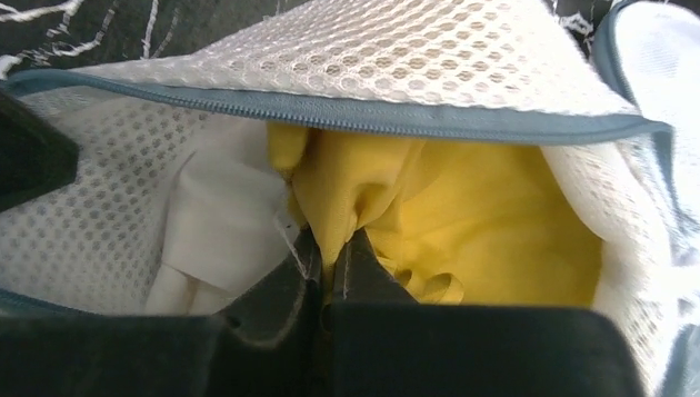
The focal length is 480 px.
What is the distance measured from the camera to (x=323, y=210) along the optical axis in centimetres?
11.8

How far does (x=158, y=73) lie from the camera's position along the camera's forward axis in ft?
0.330

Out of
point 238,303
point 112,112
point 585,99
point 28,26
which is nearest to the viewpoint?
point 238,303

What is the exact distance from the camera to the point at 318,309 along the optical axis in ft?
0.282

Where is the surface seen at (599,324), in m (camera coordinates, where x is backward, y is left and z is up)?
(-0.034, -0.018, -0.009)

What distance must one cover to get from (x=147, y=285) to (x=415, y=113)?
0.105 m

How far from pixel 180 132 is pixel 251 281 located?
49 millimetres

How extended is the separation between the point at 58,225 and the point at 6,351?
11.9cm

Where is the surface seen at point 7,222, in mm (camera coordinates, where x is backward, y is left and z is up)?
(-130, 92, -7)

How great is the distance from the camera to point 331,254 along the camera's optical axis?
0.366 feet

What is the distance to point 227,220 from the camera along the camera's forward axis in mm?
146

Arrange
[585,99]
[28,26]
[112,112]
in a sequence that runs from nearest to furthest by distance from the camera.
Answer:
[585,99] < [112,112] < [28,26]

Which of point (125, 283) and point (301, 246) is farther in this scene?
point (125, 283)

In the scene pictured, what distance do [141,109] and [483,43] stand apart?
0.306ft

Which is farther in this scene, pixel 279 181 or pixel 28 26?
pixel 28 26

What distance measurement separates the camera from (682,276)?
117 millimetres

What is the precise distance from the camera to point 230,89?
0.099 metres

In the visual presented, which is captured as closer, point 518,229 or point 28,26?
point 518,229

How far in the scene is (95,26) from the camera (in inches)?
7.05

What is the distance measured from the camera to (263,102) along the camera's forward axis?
97mm

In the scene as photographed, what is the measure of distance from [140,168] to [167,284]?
3.6cm

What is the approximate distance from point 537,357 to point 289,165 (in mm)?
100

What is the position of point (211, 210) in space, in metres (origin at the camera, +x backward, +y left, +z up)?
(-0.146, 0.042, -0.004)
